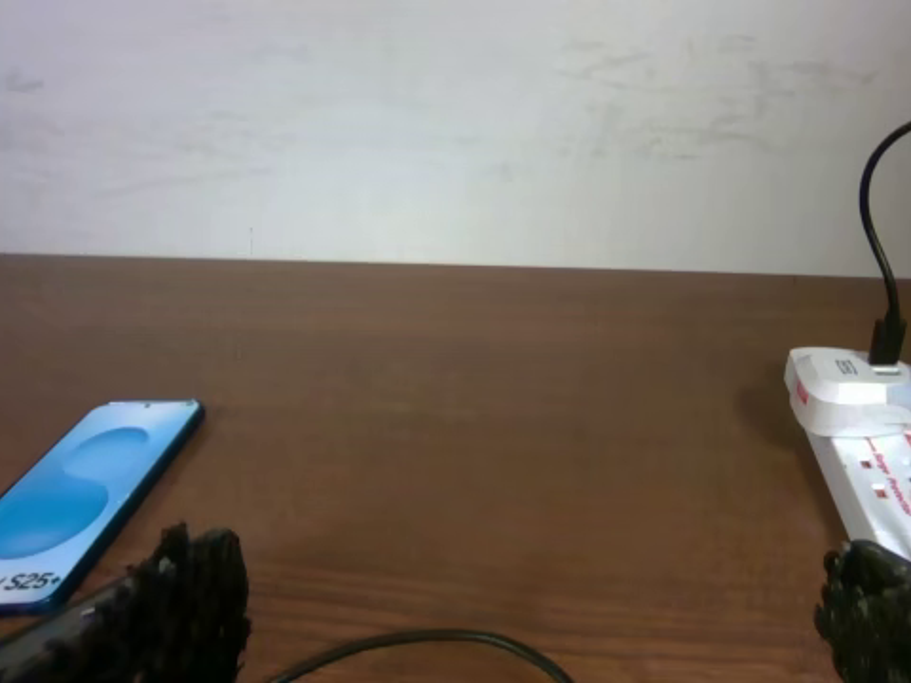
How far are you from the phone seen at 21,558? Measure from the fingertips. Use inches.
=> Approx. 13.1 in.
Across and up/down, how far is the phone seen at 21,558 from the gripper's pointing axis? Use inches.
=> 10.1 in to the left and 5.9 in down.
